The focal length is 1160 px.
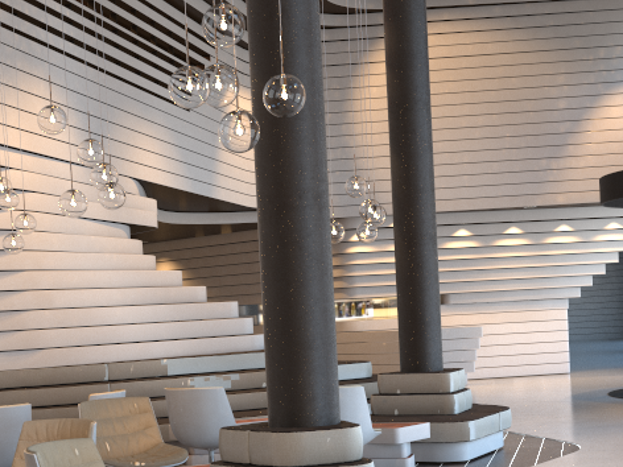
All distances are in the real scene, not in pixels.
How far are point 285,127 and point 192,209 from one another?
11.5 meters

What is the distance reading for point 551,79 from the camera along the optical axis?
18317mm

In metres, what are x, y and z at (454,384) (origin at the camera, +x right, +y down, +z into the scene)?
(1.22, 1.29, 9.94)

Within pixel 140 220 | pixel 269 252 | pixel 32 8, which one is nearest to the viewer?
pixel 269 252

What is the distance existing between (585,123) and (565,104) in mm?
411

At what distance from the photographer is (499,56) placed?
18.3m

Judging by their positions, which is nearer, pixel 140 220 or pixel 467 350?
pixel 140 220

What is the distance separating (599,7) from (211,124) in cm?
644

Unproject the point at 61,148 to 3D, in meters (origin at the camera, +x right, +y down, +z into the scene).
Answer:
(-2.42, -0.82, 11.26)

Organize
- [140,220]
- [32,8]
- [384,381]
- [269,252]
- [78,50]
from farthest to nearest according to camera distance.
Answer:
1. [140,220]
2. [78,50]
3. [32,8]
4. [384,381]
5. [269,252]

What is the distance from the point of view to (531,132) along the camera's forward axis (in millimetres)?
18263

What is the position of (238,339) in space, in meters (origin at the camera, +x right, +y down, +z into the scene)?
(-0.75, 1.09, 11.90)

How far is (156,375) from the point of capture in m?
11.0

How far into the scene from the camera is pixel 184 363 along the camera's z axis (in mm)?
11135

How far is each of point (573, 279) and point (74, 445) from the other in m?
15.3

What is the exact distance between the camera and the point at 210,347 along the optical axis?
1164 centimetres

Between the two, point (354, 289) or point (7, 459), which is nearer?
point (7, 459)

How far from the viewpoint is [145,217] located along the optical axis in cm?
1305

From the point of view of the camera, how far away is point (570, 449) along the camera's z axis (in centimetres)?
996

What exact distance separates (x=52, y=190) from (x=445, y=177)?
8532 millimetres

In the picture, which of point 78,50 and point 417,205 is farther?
point 78,50

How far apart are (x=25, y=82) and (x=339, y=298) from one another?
9.18 metres

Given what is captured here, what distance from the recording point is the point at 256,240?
20071mm
